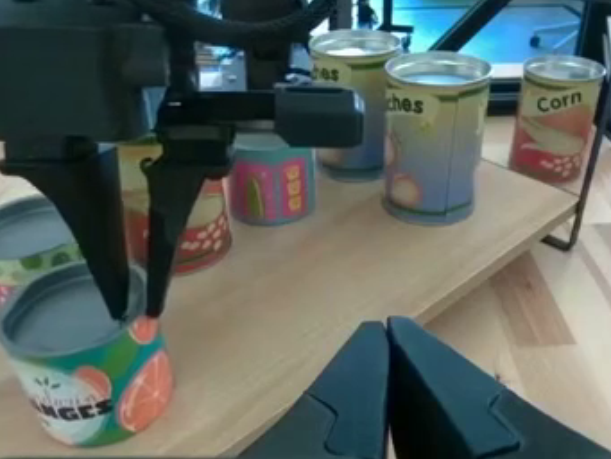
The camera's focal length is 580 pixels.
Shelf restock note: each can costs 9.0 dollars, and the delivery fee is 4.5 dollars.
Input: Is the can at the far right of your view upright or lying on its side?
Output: It is standing upright.
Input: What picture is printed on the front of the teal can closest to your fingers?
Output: Orange fruit slices
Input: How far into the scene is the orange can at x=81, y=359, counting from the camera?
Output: 9.1 in.
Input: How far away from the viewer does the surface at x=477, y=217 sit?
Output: 15.6 in.
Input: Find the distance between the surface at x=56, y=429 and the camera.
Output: 9.9 in.
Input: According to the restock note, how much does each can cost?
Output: Each can costs 9.0 dollars.
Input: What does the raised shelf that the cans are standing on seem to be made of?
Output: Light-coloured wood
